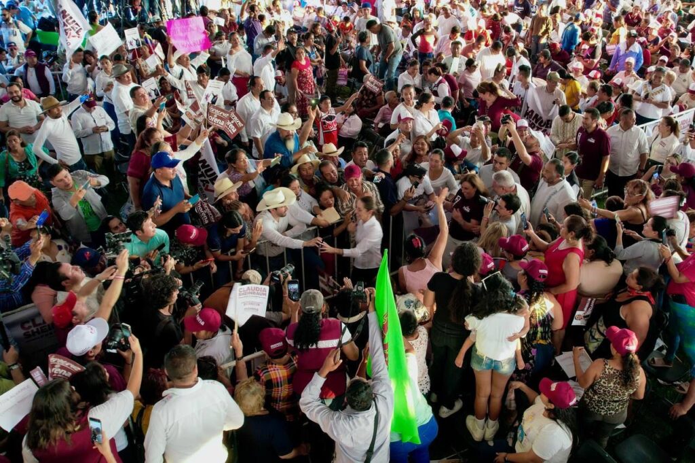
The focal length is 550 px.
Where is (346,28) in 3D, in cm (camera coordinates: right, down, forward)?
(-3, -516, 1398)

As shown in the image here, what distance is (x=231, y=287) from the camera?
449 centimetres

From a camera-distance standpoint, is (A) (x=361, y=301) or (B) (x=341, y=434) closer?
(B) (x=341, y=434)

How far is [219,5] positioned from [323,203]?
39.1ft

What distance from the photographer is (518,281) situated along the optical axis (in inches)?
180

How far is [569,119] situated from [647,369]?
3867mm

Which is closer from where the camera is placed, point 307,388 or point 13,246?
point 307,388

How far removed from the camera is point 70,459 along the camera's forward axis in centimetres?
300

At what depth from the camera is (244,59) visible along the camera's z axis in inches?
392

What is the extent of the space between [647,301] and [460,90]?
22.4 ft

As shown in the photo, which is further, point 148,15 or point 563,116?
point 148,15

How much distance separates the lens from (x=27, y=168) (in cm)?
643

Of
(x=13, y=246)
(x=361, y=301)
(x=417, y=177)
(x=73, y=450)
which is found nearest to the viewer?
(x=73, y=450)

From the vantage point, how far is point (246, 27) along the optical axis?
40.8 feet

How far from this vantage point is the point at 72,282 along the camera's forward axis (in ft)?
13.5

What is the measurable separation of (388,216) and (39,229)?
10.9ft

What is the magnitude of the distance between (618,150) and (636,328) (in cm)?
373

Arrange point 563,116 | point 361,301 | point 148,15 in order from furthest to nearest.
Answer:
point 148,15 > point 563,116 > point 361,301

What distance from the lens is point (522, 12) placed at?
16.9m

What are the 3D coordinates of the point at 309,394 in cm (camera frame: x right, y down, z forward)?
(-23, 100, 335)

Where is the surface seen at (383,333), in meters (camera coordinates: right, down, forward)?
(0.24, 0.67, 3.61)

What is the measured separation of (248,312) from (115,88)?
5.27 m

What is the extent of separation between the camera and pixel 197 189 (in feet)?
24.7
